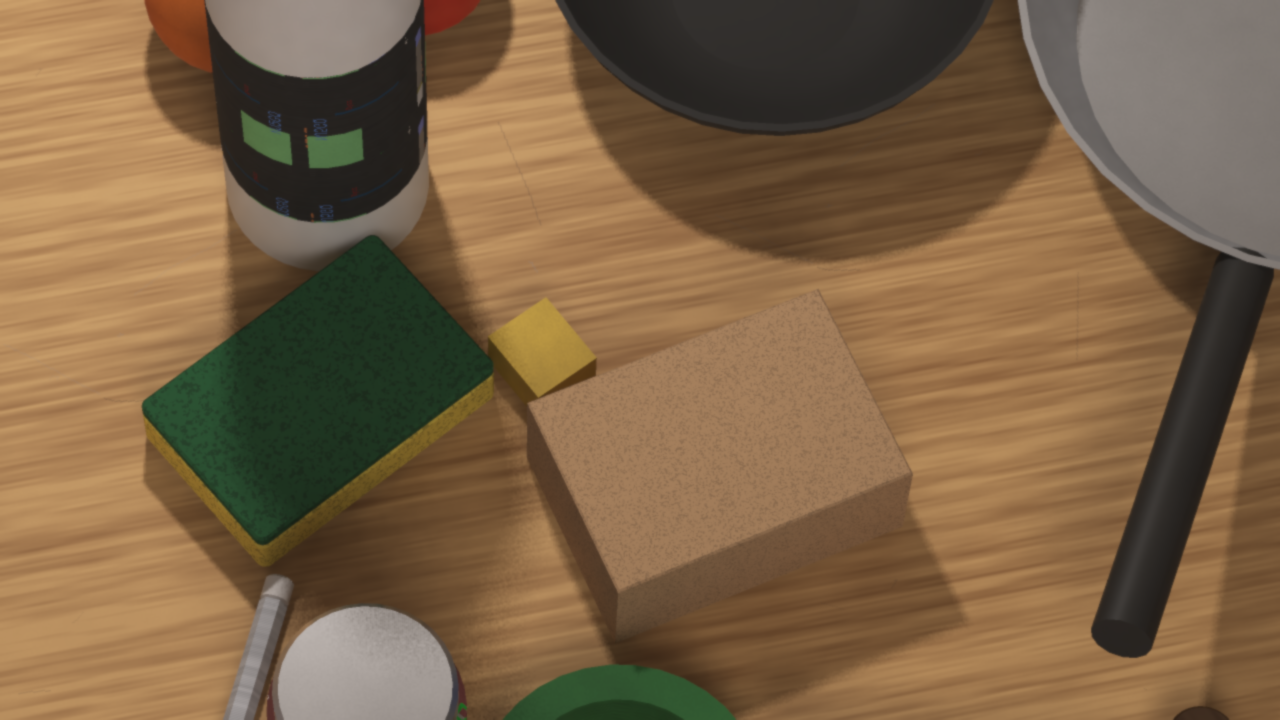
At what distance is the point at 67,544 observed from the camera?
169.3cm

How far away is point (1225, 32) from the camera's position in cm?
179.1

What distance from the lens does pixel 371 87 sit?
162.5cm

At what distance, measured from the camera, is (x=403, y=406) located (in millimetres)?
1690

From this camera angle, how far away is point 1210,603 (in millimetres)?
1695

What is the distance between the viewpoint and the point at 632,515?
5.414 feet

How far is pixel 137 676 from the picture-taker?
5.485ft

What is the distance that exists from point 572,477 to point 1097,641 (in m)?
0.193

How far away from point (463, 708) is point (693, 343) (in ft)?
0.570

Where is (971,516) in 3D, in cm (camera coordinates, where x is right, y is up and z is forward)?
(12.1, -5.7, 170.7)

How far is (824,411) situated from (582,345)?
9.8cm

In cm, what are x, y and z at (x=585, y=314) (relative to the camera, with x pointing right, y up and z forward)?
(-2.0, 1.7, 173.7)

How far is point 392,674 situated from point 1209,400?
314 mm

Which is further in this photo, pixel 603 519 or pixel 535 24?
pixel 535 24

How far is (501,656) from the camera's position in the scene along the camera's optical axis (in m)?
1.679
